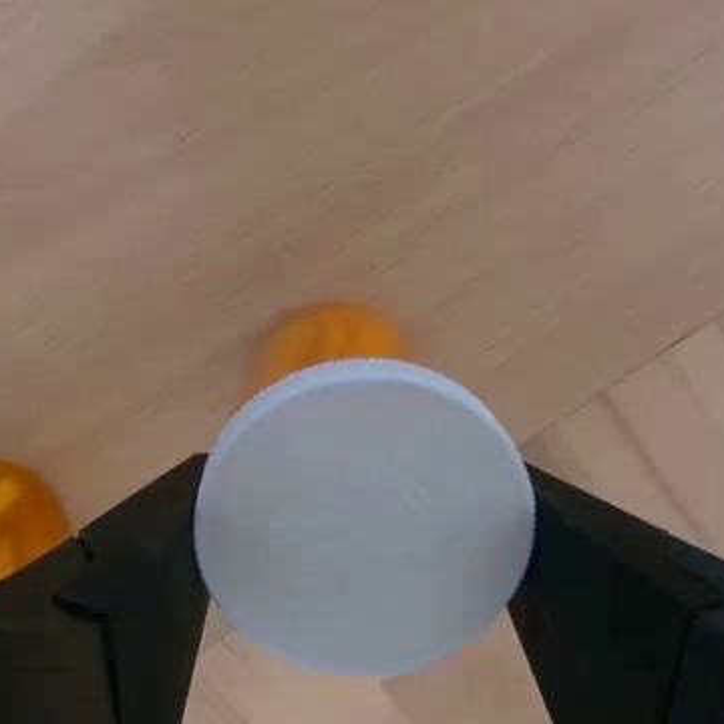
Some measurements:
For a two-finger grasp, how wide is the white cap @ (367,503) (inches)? It's about 1.7 inches across.
